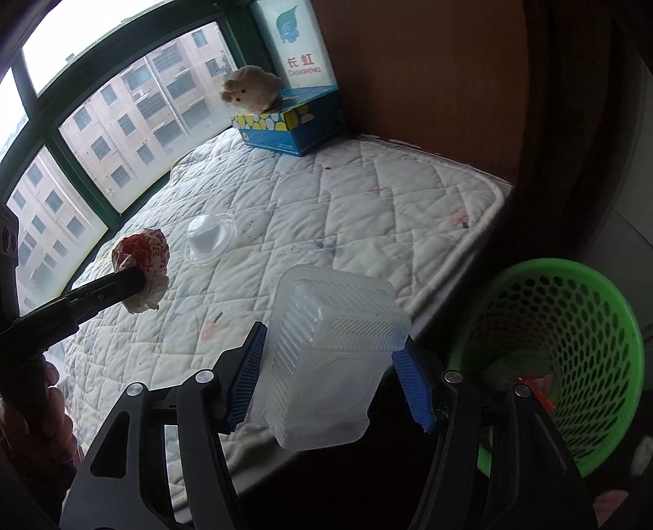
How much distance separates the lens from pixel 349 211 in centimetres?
28.6

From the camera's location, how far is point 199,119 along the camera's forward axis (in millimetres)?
609

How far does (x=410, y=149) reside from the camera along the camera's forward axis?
33.4 centimetres

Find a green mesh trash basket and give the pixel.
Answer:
(588, 322)

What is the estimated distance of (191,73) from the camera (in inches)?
19.87

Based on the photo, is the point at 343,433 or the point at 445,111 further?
the point at 445,111

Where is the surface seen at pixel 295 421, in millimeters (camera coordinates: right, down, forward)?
(-16, 75, 102)

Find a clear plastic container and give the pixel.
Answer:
(330,355)

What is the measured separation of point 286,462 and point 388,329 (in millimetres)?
153

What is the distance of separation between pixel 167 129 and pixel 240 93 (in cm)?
43.3

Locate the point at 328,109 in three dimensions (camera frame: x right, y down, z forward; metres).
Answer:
(0.000, -0.264, 0.375)

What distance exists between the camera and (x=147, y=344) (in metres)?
0.257

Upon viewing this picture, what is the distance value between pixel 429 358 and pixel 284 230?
0.241 m

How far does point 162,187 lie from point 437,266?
73.1cm

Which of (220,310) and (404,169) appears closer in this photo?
(220,310)

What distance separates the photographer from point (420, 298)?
0.199 metres

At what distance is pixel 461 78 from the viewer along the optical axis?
0.195 metres

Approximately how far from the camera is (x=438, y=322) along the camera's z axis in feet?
0.676

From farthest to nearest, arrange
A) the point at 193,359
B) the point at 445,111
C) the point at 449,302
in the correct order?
the point at 445,111 > the point at 193,359 > the point at 449,302
